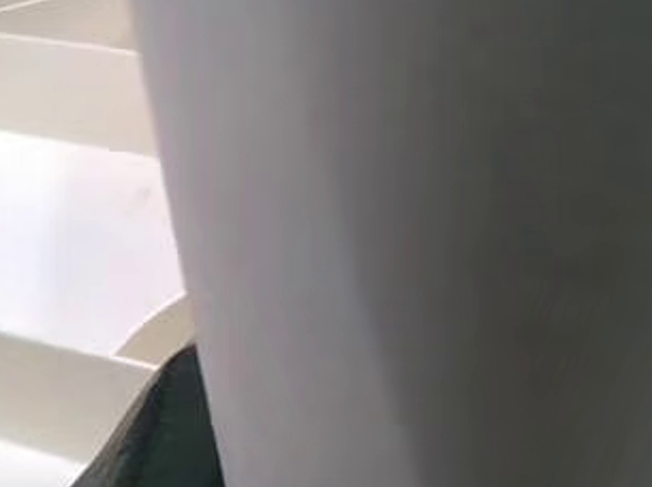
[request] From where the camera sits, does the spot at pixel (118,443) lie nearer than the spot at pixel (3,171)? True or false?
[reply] True.
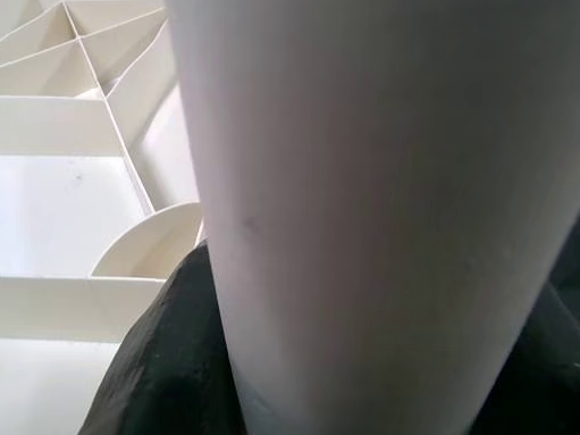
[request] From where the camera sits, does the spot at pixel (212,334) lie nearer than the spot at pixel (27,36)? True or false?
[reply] True.
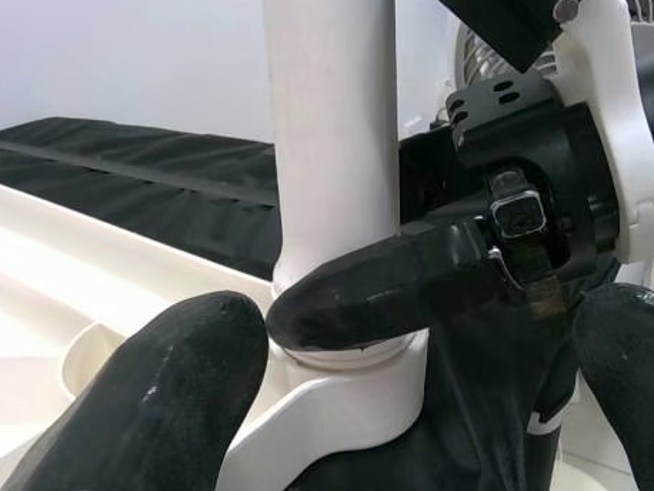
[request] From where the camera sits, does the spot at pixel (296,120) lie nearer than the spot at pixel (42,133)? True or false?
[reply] True.
